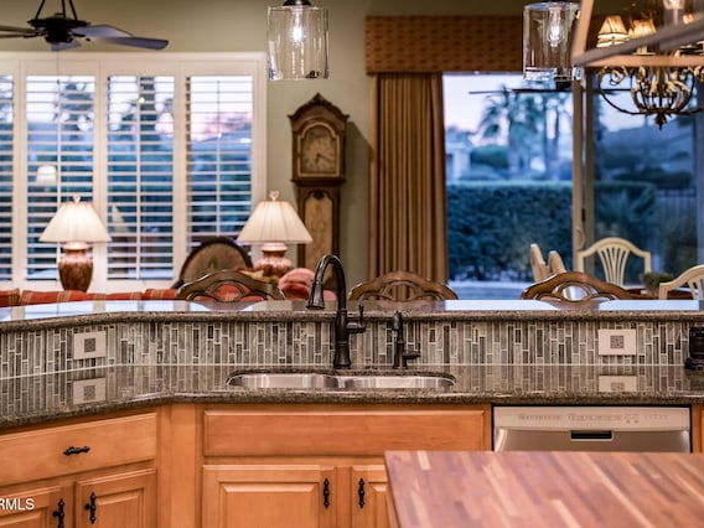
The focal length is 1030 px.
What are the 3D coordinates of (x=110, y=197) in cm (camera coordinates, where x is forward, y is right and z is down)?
(819, -193, -53)

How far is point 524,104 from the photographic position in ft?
31.1

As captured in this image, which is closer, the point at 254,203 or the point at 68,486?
the point at 68,486

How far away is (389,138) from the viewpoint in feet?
26.8

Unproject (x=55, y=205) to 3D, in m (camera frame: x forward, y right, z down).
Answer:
(8.18, -2.37, -0.47)

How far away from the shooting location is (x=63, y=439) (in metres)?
2.54

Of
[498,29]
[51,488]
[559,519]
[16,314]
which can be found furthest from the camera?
[498,29]

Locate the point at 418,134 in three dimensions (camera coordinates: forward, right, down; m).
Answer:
(8.18, 0.53, -1.03)

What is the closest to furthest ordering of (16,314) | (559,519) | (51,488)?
(559,519) < (51,488) < (16,314)

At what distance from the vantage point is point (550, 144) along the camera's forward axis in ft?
31.0

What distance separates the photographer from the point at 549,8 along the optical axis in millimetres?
2594

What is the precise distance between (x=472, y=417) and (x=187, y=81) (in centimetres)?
595

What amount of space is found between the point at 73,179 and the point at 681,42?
7271mm

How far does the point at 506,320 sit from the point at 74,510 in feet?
4.68

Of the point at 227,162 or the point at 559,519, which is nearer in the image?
the point at 559,519

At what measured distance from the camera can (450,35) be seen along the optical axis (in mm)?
8140

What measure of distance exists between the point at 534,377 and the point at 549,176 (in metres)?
6.78

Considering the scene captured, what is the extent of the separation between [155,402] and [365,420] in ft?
1.83

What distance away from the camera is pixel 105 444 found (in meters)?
2.60

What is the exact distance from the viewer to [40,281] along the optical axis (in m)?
8.21

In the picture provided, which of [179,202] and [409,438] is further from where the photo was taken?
[179,202]

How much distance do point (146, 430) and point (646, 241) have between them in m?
6.74

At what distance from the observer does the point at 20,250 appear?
8.17 metres
